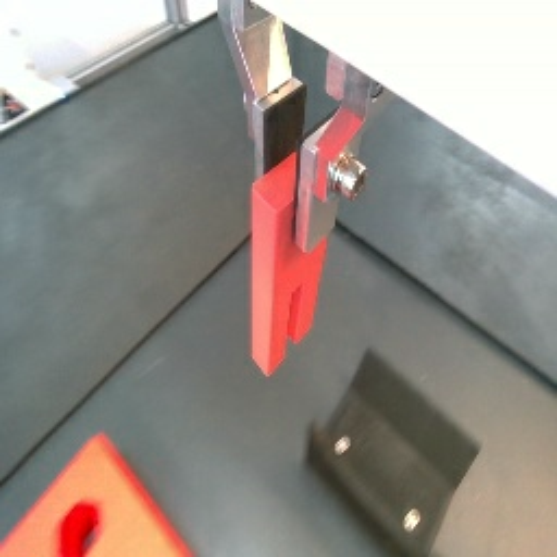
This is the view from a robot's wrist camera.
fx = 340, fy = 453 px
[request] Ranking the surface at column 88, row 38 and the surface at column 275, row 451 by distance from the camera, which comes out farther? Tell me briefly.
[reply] I'd go with the surface at column 88, row 38.
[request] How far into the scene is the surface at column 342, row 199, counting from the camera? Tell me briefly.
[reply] 479 mm, roughly.
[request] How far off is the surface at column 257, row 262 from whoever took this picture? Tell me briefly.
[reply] It's 158 mm away.
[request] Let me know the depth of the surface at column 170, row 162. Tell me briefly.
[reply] Looks like 422 mm.
